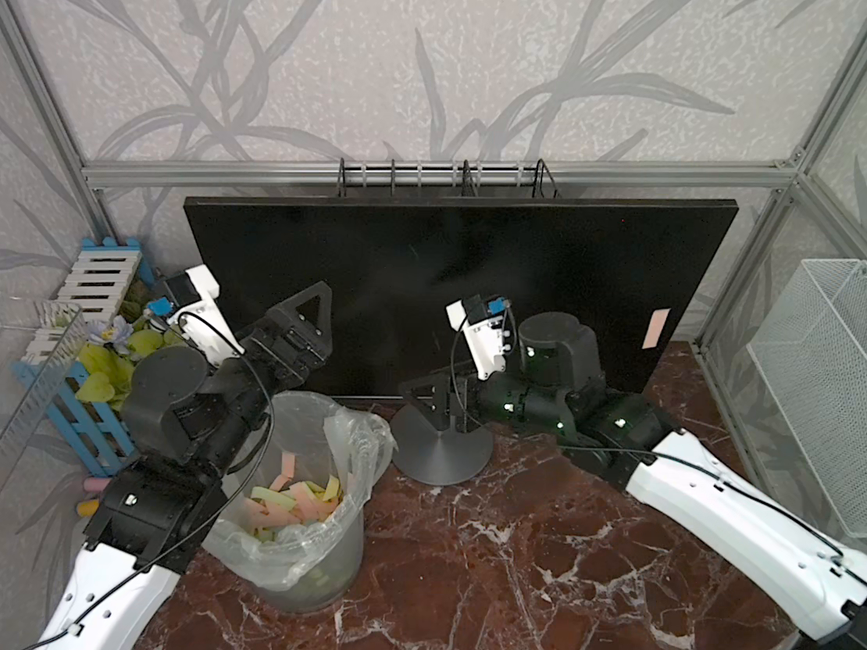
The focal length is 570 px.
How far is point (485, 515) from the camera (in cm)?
97.6
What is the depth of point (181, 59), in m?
0.847
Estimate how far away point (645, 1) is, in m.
0.799
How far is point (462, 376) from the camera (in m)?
0.599
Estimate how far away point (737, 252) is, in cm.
111.5
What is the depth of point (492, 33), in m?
0.825
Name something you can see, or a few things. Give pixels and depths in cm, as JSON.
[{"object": "black wire rack behind monitor", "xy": [474, 177], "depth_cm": 94.5}, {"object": "blue white picket planter", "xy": [96, 286], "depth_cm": 93.8}, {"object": "pink sticky note right side", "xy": [651, 339], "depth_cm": 79.1}]
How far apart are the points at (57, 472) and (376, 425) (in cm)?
54.1
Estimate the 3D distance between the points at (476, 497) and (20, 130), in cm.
90.4
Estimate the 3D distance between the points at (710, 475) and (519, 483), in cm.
54.1
